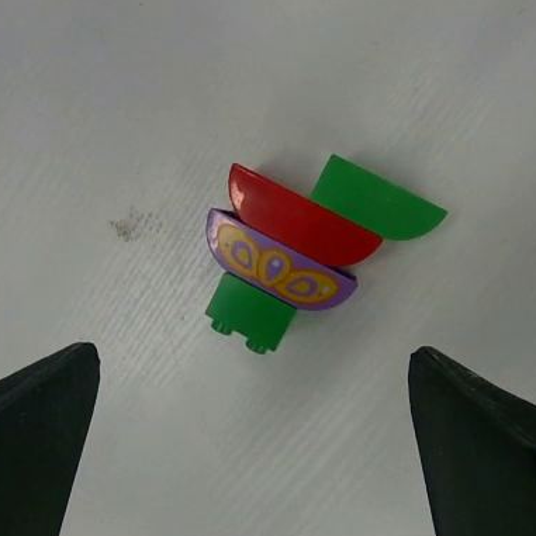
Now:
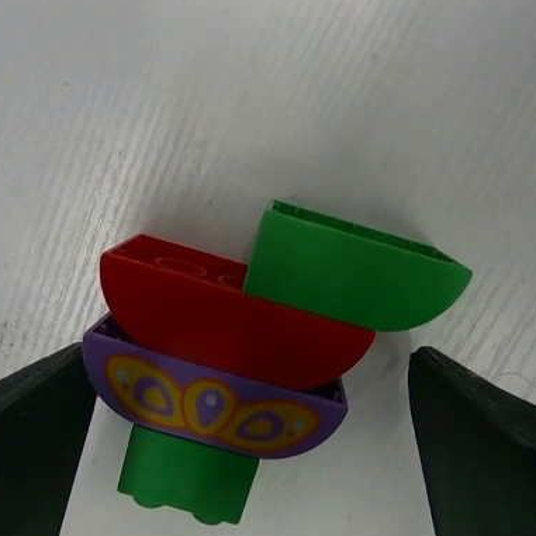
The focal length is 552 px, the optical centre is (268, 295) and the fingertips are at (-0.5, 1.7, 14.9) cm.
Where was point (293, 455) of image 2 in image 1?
[319, 309]
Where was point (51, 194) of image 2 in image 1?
[200, 138]
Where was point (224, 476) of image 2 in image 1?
[272, 315]
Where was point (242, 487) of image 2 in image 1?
[282, 325]
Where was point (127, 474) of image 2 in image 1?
[213, 304]
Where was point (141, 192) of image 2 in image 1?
[256, 146]
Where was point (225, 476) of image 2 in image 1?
[273, 315]
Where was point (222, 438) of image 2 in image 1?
[277, 289]
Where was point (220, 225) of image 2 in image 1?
[303, 172]
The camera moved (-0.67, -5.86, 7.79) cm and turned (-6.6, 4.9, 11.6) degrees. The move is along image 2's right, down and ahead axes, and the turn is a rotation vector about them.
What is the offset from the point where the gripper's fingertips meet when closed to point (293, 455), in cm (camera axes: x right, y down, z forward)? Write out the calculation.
Match in image 1: (319, 309)
Lens distortion: small
Corrected for the turn = (319, 309) rotated by (6.6, -4.9, -11.6) degrees = (267, 240)
Parallax in y = 240 − 455 = -215 px
Pixels from centre = 240 − 295 = -55 px
Depth = (focal length × move down − pixels from centre × move ahead) ÷ parallax = (552 × (-5.86) − (-55) × 7.79) ÷ (-215) = (-3234.72 − (-428.45)) ÷ (-215) = -2806.27 ÷ (-215) = 13.1 cm
Right of the camera = (x − centre x) × depth ÷ focal length = (293 − 268) × 13.1 ÷ 552 = 0.6 cm
Down from the camera = (y − centre y) × depth ÷ focal length = (455 − 295) × 13.1 ÷ 552 = 3.8 cm
From the fingertips = (right, down, depth) − fingertips = (0.6, 3.8, 13.1) − (-0.5, 1.7, 14.9) = (1.1, 2.1, -1.8) cm
Would the fingertips close on that exact spot? maybe
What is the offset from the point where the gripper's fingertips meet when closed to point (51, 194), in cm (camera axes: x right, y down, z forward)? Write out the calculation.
Match in image 1: (200, 138)
Lens distortion: small
Corrected for the turn = (200, 138) rotated by (6.6, -4.9, -11.6) degrees = (109, 87)
Parallax in y = 87 − 194 = -107 px
Pixels from centre = 87 − 295 = -208 px
Depth = (focal length × move down − pixels from centre × move ahead) ÷ parallax = (552 × (-5.86) − (-208) × 7.79) ÷ (-107) = (-3234.72 − (-1620.32)) ÷ (-107) = -1614.4 ÷ (-107) = 15.1 cm
Right of the camera = (x − centre x) × depth ÷ focal length = (51 − 268) × 15.1 ÷ 552 = -5.9 cm
Down from the camera = (y − centre y) × depth ÷ focal length = (194 − 295) × 15.1 ÷ 552 = -2.8 cm
From the fingertips = (right, down, depth) − fingertips = (-5.9, -2.8, 15.1) − (-0.5, 1.7, 14.9) = (-5.4, -4.5, 0.2) cm
Would the fingertips close on that exact spot? no
